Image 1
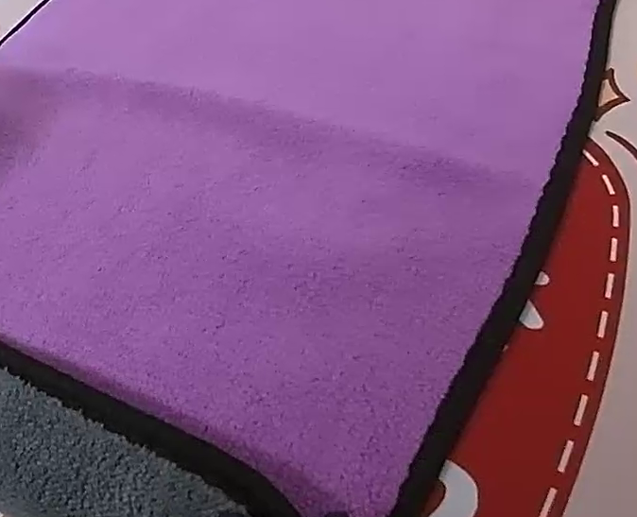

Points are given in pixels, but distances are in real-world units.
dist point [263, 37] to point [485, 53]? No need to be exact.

Roughly 0.09 metres

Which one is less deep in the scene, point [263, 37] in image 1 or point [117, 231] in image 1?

Point [117, 231] in image 1

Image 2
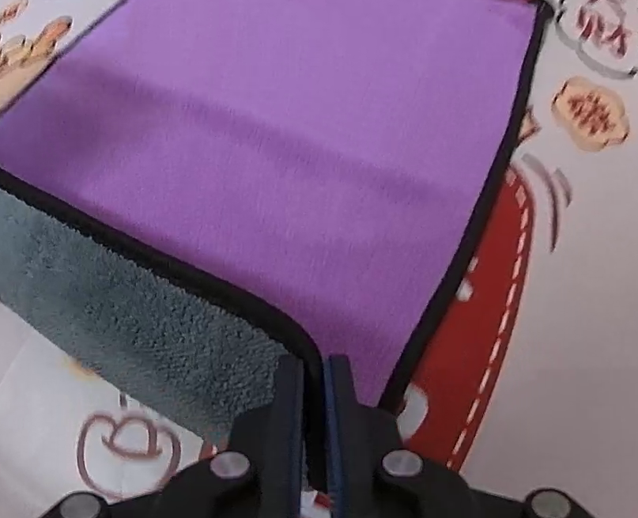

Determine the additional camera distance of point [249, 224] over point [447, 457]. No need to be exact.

Roughly 0.05 metres

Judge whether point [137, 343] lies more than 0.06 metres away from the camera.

Yep

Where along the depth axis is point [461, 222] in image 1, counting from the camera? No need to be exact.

Roughly 0.17 metres

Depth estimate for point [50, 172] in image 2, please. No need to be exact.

Roughly 0.23 metres

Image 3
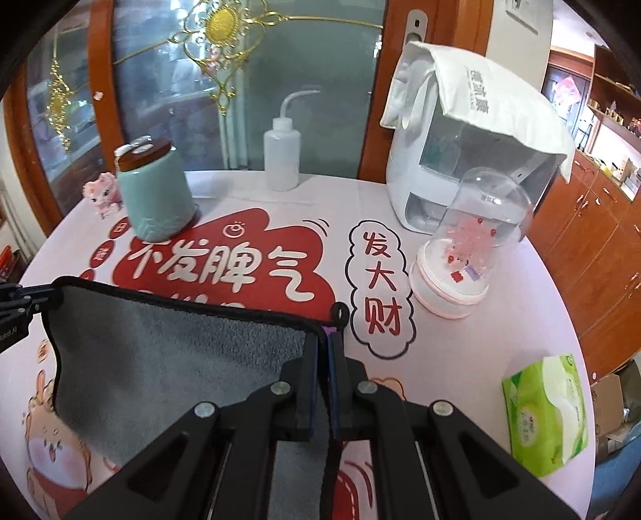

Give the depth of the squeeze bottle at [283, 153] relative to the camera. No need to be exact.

Roughly 0.37 metres

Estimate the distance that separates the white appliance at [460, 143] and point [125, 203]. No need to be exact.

Roughly 0.48 metres

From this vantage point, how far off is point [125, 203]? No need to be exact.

Roughly 0.26 metres

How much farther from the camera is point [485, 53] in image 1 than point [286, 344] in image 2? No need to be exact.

0.08 metres

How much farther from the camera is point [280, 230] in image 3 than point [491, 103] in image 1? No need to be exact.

0.15 metres

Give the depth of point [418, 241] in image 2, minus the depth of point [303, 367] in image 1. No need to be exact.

0.06 metres

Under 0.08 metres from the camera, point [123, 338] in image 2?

Nope

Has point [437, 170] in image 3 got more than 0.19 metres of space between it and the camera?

Yep

